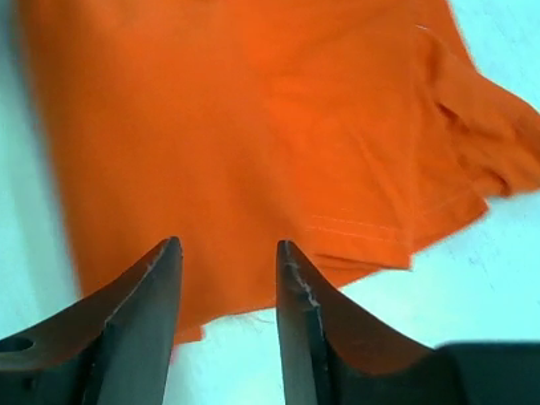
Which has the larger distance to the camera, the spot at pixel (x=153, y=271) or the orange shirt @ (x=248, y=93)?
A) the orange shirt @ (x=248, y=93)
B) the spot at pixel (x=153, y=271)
A
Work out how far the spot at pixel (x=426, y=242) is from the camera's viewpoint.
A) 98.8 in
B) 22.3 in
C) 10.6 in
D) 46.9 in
C
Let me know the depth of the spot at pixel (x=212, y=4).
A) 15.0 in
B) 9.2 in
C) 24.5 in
B
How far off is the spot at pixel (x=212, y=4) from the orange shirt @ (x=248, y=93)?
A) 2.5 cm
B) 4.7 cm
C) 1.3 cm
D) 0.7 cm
B
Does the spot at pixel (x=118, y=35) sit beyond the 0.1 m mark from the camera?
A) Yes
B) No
A
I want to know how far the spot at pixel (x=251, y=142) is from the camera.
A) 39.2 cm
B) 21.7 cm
B
